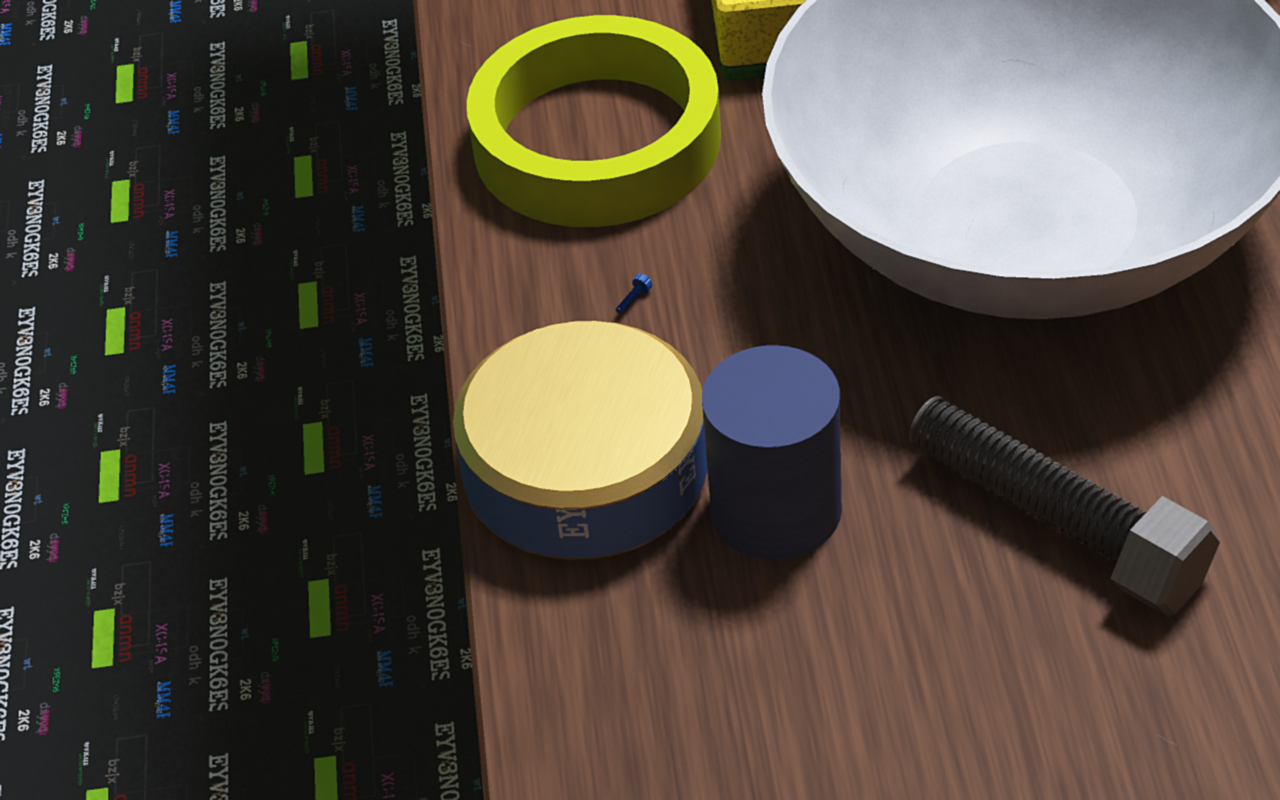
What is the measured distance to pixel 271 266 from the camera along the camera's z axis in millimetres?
1978

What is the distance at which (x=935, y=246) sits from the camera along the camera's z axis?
909 millimetres

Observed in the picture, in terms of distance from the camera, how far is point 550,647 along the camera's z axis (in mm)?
802

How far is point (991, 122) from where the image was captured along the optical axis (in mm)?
949

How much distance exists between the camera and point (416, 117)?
2.089 metres

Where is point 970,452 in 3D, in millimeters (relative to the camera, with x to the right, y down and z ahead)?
(110, 17, 817)

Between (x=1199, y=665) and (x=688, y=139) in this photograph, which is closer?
(x=1199, y=665)

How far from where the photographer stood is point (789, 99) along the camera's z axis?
0.900 meters

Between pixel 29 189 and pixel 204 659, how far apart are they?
54.1 cm

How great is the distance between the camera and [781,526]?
80.7cm

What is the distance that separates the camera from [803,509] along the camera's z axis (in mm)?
803

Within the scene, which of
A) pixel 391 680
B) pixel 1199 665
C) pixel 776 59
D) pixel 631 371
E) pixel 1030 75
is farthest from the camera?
pixel 391 680

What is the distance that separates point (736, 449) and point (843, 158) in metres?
0.178

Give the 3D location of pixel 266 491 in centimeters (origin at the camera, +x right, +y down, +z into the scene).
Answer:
(-27.5, 6.7, 181.5)

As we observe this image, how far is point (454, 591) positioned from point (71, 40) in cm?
74.7

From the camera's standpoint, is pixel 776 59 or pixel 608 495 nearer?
pixel 608 495

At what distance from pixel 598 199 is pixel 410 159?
3.769ft

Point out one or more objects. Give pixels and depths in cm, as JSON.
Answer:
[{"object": "can", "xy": [581, 440], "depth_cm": 81.5}, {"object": "bowl", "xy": [1031, 141], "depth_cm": 94.4}]
